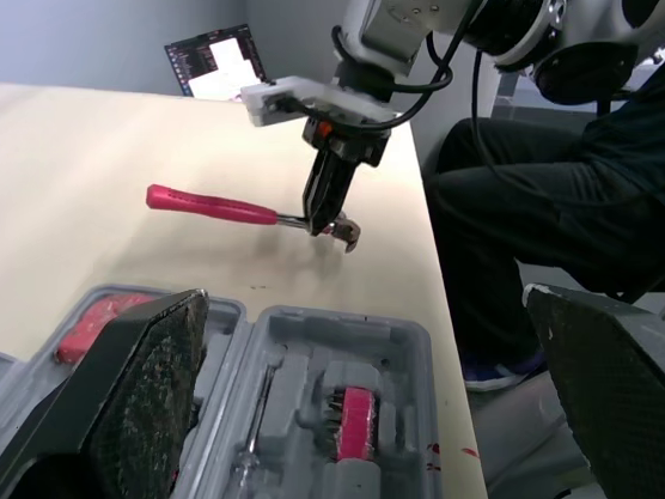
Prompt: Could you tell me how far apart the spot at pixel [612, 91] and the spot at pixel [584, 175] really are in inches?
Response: 22.8 inches

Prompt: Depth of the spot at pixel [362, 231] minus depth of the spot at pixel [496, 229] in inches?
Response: -17.9 inches

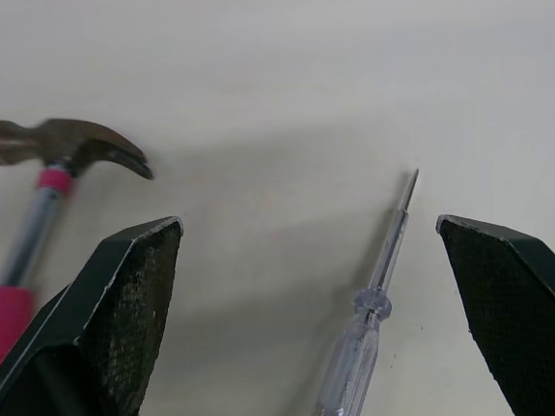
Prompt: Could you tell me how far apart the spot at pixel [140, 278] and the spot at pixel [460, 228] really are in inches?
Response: 2.9 inches

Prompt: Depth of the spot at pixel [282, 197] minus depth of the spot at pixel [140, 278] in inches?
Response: 3.8 inches

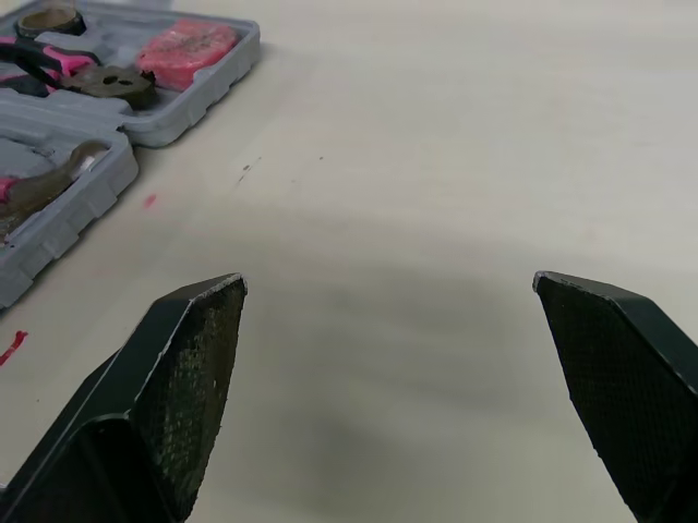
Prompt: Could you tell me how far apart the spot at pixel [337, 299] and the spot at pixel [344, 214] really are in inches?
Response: 2.0 inches

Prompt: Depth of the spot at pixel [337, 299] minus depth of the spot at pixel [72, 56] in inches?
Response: -4.2 inches

